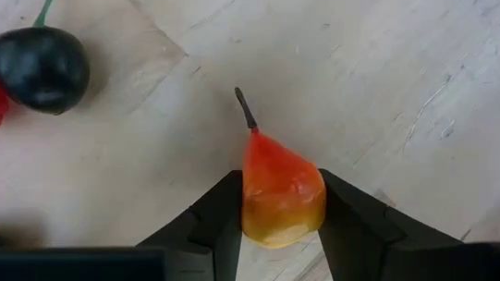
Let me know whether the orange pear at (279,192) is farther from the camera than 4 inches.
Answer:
no
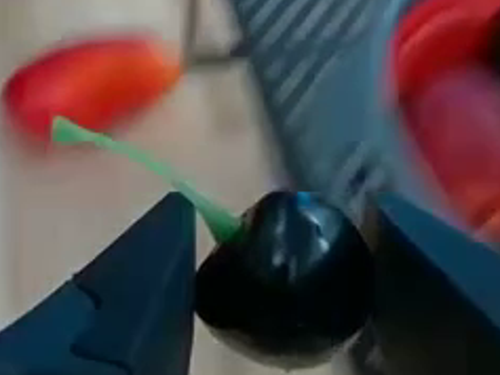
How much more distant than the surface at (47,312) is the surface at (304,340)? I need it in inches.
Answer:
1.2 inches
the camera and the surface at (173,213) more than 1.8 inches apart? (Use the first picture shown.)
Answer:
yes
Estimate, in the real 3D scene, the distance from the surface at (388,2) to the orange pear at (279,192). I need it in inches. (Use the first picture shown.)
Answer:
3.1 inches
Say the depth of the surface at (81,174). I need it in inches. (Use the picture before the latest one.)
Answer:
4.1 inches
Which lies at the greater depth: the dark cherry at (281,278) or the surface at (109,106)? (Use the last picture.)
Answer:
the surface at (109,106)
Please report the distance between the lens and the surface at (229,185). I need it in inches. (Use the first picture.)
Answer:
3.6 inches
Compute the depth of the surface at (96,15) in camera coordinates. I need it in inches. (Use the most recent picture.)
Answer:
20.2 inches
